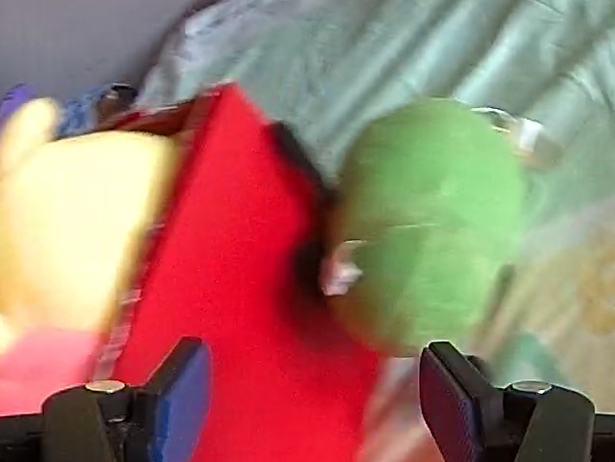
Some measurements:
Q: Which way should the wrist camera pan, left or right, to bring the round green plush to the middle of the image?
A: right
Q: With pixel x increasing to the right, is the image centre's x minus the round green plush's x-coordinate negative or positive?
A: negative
